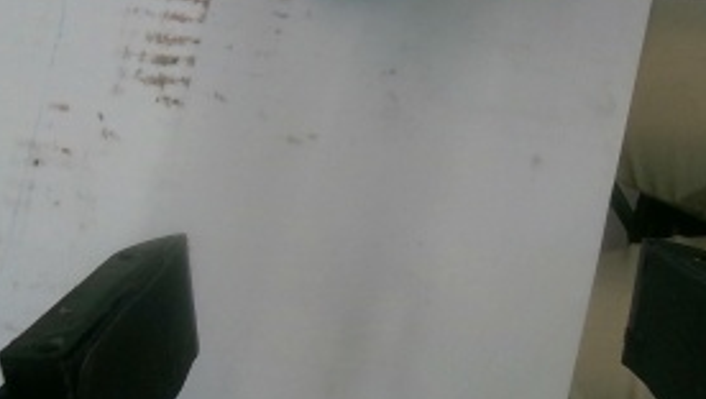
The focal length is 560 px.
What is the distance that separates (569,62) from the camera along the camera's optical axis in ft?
0.945

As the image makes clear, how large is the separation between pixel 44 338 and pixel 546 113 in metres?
0.267

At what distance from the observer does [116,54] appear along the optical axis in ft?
0.987

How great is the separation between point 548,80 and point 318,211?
136 millimetres

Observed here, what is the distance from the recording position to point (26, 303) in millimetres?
288

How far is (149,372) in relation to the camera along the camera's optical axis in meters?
0.079

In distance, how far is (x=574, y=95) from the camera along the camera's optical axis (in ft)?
0.938

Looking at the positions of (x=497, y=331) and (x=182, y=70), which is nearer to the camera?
(x=497, y=331)

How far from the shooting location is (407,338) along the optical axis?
27.6 cm

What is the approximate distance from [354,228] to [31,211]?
0.172m

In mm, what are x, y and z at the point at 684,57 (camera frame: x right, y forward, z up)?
(240, 403, 103)

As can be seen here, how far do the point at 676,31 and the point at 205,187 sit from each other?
357mm

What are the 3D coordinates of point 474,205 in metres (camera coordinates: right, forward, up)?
(0.062, 0.282, -0.003)

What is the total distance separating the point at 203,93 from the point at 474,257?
16.5 centimetres

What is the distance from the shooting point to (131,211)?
0.291 m

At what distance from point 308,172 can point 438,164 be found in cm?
6.7

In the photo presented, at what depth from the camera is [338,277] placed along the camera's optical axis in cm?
28.1

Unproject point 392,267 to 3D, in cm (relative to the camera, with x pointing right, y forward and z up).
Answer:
(2.0, 28.1, -3.5)

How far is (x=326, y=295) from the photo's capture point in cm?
28.1

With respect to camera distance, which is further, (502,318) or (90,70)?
(90,70)
